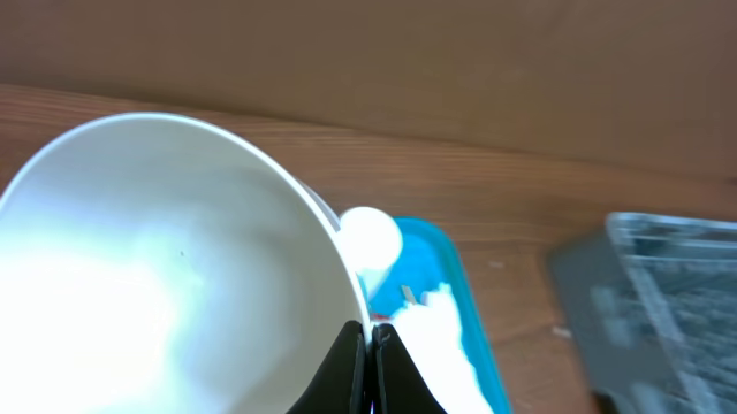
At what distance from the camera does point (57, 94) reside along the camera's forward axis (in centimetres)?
38.1

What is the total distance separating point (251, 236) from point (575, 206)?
21.72 inches

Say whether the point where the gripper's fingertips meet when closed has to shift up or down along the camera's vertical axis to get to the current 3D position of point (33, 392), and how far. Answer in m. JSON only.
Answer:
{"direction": "down", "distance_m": 0.023}

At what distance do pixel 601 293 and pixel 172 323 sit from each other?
417 millimetres

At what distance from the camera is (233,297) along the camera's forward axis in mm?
135

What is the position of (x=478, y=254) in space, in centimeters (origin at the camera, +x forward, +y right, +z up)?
(44.7, 13.0, -5.6)

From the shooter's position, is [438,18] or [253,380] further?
[438,18]

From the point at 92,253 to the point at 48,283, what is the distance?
14mm

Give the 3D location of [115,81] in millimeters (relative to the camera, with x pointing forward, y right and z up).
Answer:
(390, -268, 134)

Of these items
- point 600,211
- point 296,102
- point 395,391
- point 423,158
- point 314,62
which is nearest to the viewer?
point 395,391

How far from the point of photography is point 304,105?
0.449 metres

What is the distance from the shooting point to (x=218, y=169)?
12.0 cm

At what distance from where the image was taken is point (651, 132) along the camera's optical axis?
1.879 feet

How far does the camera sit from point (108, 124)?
4.12 inches

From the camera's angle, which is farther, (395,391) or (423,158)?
(423,158)

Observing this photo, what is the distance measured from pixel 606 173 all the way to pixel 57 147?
720 mm

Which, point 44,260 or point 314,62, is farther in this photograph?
point 314,62

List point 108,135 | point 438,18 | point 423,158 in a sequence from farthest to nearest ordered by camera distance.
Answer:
point 423,158 > point 438,18 > point 108,135

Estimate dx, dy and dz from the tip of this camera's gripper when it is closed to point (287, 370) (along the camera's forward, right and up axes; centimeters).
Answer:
(3.3, -2.7, -2.2)

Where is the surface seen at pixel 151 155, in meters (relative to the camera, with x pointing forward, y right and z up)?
(0.116, -0.068, 0.016)

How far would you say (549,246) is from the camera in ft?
1.624

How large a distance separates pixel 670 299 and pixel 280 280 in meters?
0.573

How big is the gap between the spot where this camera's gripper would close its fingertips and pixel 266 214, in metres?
0.055

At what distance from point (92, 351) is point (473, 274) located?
0.375m

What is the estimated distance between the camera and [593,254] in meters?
0.410

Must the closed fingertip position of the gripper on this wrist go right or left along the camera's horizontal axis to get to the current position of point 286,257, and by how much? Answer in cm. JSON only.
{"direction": "left", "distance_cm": 2.8}

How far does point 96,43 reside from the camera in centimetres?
35.2
